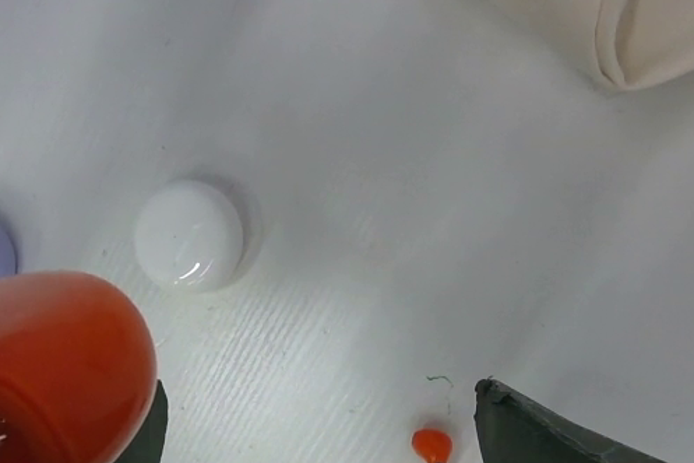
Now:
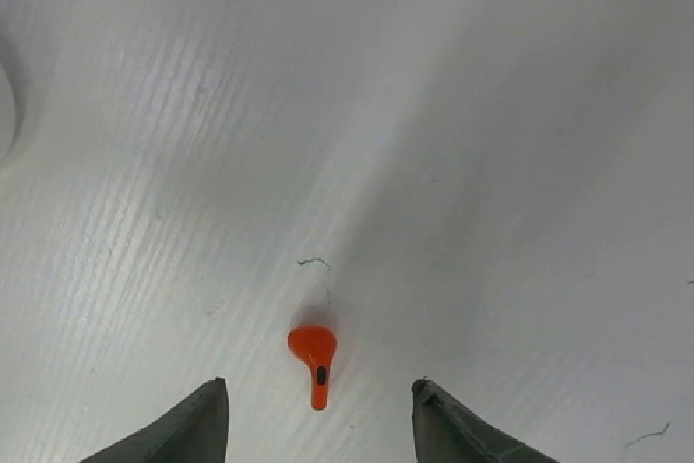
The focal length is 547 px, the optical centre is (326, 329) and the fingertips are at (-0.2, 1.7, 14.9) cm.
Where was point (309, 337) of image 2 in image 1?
[430, 438]
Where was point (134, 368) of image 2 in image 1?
[284, 449]
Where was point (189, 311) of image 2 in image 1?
[336, 407]
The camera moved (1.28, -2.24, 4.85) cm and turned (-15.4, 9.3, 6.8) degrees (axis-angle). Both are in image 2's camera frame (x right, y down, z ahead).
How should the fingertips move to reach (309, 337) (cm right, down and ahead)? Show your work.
Same point in image 1: (430, 438)
Lens distortion: small
With the camera's turn undone = (430, 438) rotated by (15.4, -9.3, -6.8) degrees = (342, 281)
Shift in y = 281 - 337 = -56 px
Pixels from centre = 281 - 329 = -48 px
Depth = (focal length * move down - pixels from centre * move ahead) / shift = (547 * (-2.24) - (-48) * 4.85) / (-56) = (-1225.28 - (-232.8)) / (-56) = -992.48 / (-56) = 17.7 cm
Right of the camera = (x - centre x) * depth / focal length = (309 - 326) * 17.7 / 547 = -0.6 cm
Down from the camera = (y - centre y) * depth / focal length = (337 - 329) * 17.7 / 547 = 0.3 cm
From the fingertips = (right, down, depth) - fingertips = (-0.6, 0.3, 17.7) - (-0.2, 1.7, 14.9) = (-0.4, -1.4, 2.8) cm
Between the fingers? no
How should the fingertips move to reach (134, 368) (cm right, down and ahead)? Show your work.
Same point in image 1: (284, 449)
Lens distortion: small
With the camera's turn undone = (284, 449) rotated by (15.4, -9.3, -6.8) degrees = (200, 311)
Shift in x = 200 - 134 = 66 px
Pixels from centre = 200 - 326 = -126 px
Depth = (focal length * move right - pixels from centre * move ahead) / shift = (547 * 1.28 - (-126) * 4.85) / 66 = (700.16 - (-611.1)) / 66 = 1311.26 / 66 = 19.9 cm
Right of the camera = (x - centre x) * depth / focal length = (134 - 326) * 19.9 / 547 = -7.0 cm
Down from the camera = (y - centre y) * depth / focal length = (368 - 329) * 19.9 / 547 = 1.4 cm
From the fingertips = (right, down, depth) - fingertips = (-7.0, 1.4, 19.9) - (-0.2, 1.7, 14.9) = (-6.8, -0.3, 5.0) cm
Between the fingers? no
